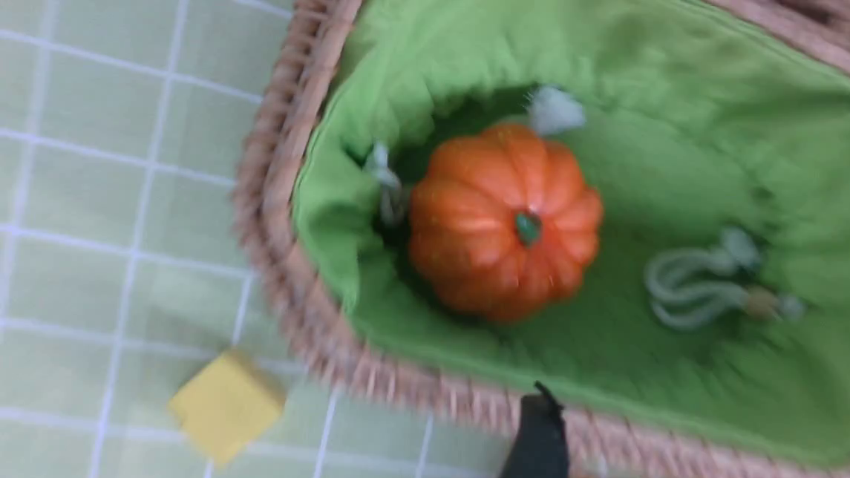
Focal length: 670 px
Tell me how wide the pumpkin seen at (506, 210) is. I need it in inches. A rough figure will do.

3

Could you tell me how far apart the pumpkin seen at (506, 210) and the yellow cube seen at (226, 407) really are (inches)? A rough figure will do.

5

